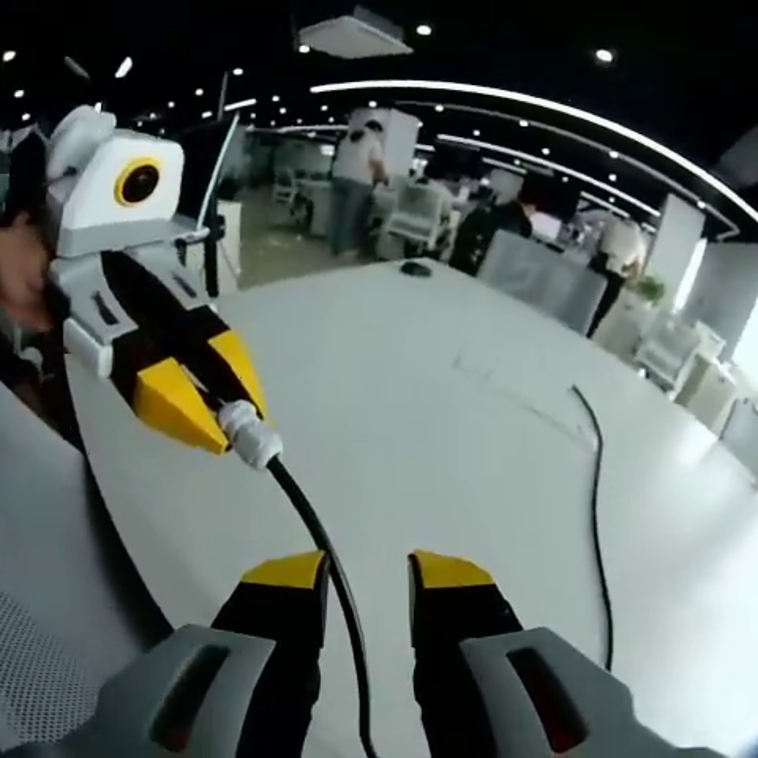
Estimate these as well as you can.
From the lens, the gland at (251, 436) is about 13.3 centimetres away.
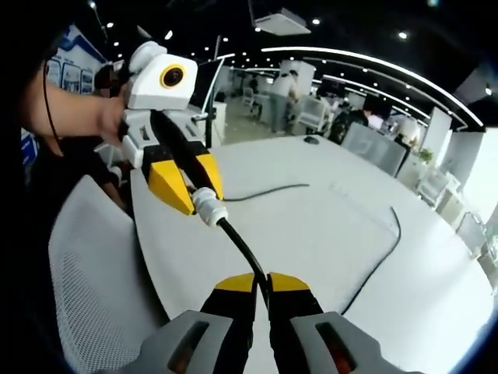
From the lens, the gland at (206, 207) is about 10.7 centimetres away.
